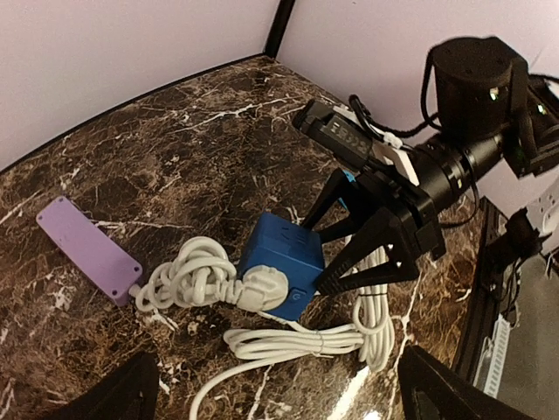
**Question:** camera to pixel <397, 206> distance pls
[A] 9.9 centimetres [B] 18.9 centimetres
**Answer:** [B]

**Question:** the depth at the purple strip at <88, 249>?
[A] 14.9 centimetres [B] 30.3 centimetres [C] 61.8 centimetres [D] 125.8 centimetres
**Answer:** [B]

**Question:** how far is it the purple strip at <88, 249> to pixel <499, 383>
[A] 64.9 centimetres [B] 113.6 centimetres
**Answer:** [A]

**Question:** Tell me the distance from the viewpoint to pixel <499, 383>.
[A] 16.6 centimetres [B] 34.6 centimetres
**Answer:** [B]

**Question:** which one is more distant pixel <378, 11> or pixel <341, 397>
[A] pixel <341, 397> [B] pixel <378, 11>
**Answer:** [B]

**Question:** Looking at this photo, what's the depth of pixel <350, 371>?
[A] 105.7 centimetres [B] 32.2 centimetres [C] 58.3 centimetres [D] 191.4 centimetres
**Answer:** [B]

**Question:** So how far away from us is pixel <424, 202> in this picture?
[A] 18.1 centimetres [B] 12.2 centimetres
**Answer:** [A]

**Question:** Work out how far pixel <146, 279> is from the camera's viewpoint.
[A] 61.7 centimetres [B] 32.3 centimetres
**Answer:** [B]

